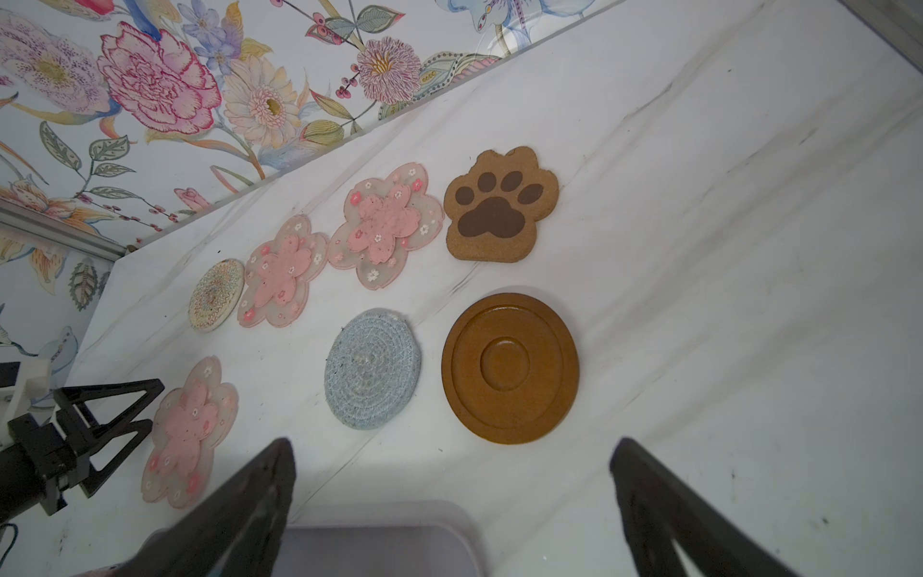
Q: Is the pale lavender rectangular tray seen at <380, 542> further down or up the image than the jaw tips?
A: down
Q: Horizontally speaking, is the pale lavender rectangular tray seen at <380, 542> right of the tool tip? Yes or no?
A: no
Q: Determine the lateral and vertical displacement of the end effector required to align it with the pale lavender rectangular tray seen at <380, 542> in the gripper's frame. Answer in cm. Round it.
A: left 5 centimetres, down 19 centimetres
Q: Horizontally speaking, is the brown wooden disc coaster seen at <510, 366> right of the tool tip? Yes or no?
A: yes
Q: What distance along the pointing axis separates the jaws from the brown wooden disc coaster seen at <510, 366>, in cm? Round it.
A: 14 centimetres
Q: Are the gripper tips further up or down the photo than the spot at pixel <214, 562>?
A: up
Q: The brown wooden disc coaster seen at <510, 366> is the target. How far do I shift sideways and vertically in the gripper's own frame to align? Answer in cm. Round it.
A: right 5 centimetres, down 9 centimetres
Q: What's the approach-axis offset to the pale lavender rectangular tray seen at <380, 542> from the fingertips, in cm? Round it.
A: 7 centimetres
